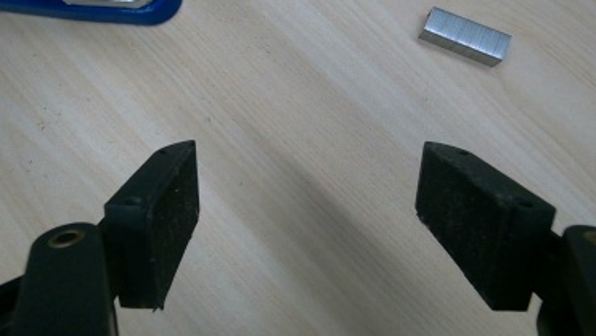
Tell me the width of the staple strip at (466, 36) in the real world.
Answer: roughly 0.015 m
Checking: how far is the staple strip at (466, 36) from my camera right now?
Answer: roughly 0.152 m
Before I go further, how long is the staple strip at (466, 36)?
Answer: roughly 0.036 m
